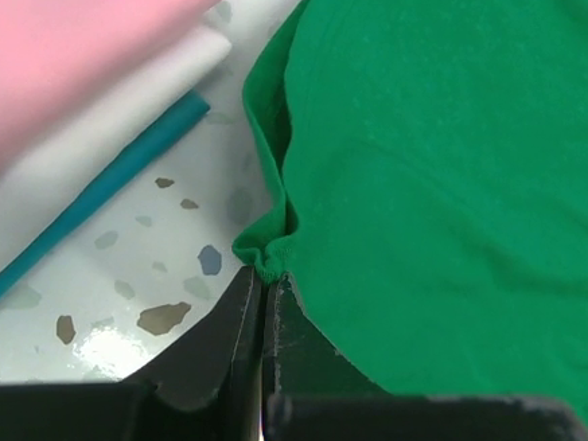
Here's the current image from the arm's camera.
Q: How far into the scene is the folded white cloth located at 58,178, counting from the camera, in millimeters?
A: 195 mm
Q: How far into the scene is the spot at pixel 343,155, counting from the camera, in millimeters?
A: 278 mm
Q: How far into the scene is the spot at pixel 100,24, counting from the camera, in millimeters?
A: 182 mm
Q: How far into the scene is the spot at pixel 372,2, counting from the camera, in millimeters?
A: 281 mm
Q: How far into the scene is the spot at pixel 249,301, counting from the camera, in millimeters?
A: 115 mm
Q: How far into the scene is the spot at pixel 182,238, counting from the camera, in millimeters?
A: 263 mm
